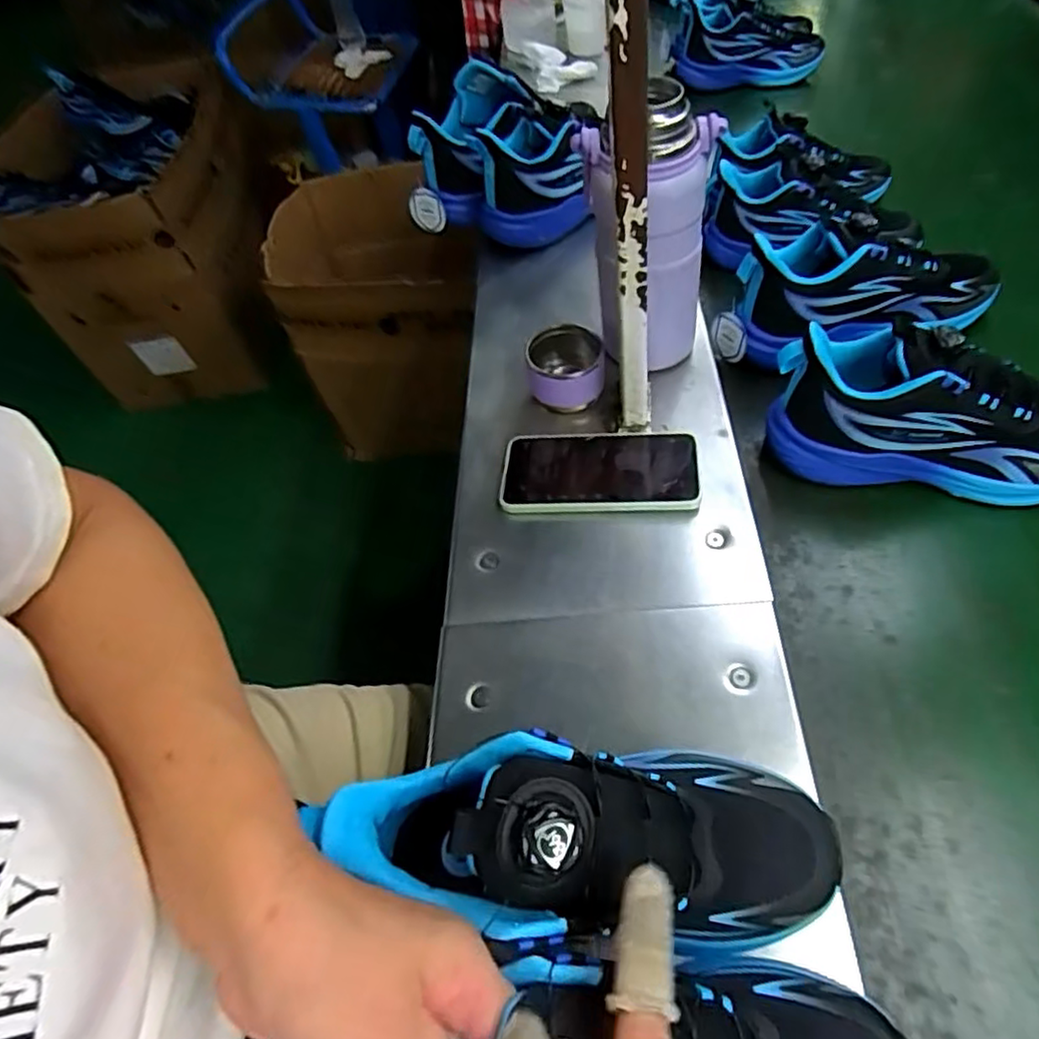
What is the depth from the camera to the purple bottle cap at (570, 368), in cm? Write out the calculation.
Edges: (565, 323), (565, 414)
True span parallel to the image plane ≈ 8.3 cm
Span in the image = 414 - 323 = 91 px
Focal length ≈ 650 px
Distance from the camera = focal length * true span / span in the image = 650 * 8.3 / 91 = 59.3 cm
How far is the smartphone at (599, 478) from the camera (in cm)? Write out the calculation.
Edges: (501, 476), (698, 471)
True span parallel to the image plane ≈ 16.4 cm
Span in the image = sqrt((698 - 501)^2 + (476 - 471)^2) = 197 px
Distance from the camera = focal length * true span / span in the image = 650 * 16.4 / 197 = 54.1 cm
